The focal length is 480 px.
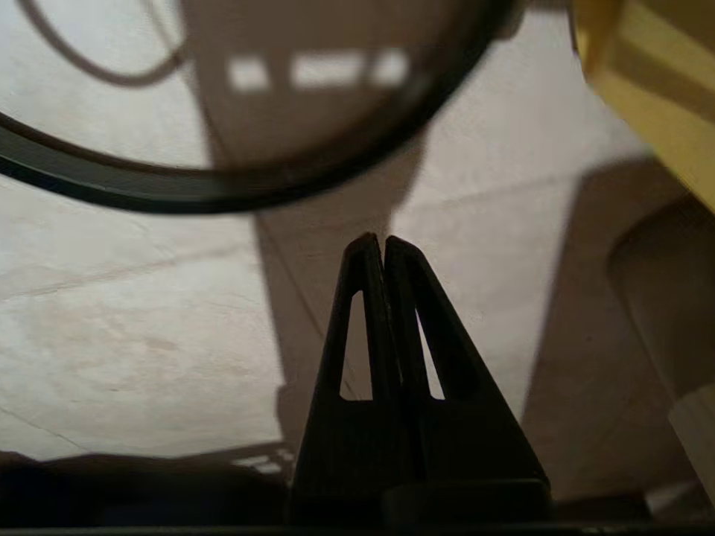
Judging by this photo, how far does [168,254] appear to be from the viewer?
0.272 m

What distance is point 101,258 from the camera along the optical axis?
26.8cm

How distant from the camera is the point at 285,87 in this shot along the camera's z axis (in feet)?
0.646

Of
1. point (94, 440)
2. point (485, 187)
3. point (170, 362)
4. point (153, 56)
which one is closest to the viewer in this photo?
point (153, 56)

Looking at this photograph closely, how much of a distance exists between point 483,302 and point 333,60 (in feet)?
0.741

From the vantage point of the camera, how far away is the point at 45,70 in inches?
6.97

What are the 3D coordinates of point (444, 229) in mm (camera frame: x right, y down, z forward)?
(52, -23, 289)

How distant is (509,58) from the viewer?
203mm

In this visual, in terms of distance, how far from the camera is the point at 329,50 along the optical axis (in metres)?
0.187

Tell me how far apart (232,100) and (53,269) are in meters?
0.160

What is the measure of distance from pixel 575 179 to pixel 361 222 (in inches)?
4.81

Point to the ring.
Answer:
[164, 186]

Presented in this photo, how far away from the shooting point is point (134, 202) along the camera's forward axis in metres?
0.223

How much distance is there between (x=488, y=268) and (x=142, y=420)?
36.9 centimetres

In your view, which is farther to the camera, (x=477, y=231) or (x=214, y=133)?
(x=477, y=231)

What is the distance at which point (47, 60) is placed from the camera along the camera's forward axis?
17.5 cm

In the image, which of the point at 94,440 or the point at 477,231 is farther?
the point at 94,440

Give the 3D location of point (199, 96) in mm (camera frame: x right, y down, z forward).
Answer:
(-66, -71, 195)
